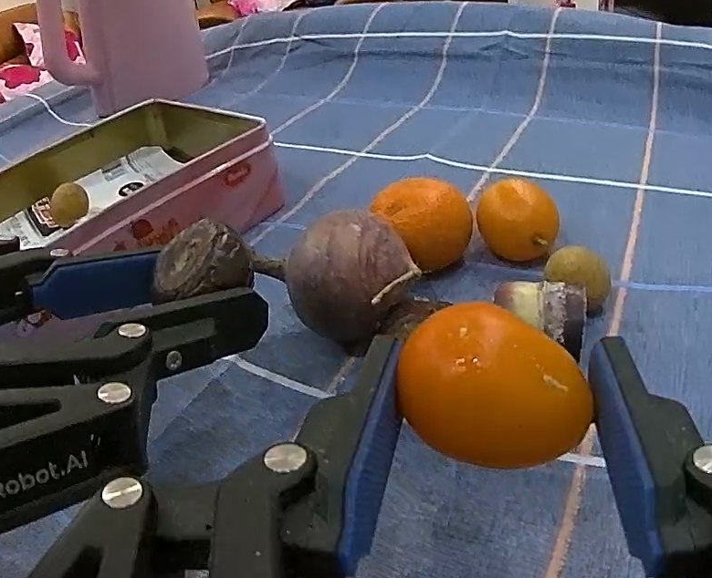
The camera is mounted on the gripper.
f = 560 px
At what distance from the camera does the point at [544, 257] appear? 239 mm
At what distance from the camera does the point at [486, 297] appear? 225 mm
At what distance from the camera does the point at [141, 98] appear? 524 mm
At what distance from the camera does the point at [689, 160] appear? 288 mm
